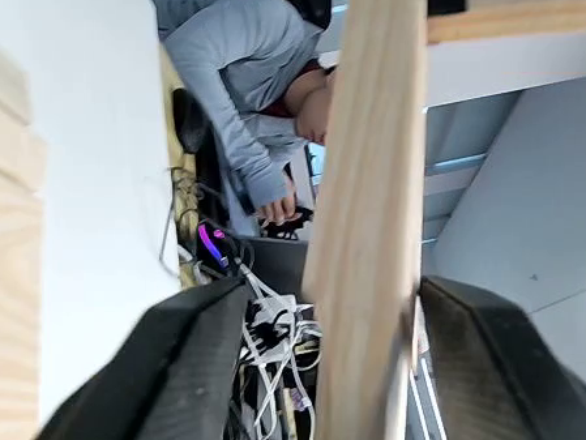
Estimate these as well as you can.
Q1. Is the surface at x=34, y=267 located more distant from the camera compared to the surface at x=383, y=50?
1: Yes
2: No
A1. 1

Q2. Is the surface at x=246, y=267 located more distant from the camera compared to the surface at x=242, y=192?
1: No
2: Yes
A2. 1

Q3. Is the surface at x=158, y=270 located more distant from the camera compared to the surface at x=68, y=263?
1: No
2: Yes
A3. 2

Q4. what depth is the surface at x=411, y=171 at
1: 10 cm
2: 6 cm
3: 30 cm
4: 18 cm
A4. 1

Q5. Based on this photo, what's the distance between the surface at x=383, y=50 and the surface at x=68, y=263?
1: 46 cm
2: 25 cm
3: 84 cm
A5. 2

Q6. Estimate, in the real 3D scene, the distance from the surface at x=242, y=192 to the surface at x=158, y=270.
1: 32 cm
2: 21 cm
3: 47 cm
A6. 3

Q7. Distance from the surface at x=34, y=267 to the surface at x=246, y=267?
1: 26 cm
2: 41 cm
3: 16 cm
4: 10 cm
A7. 2

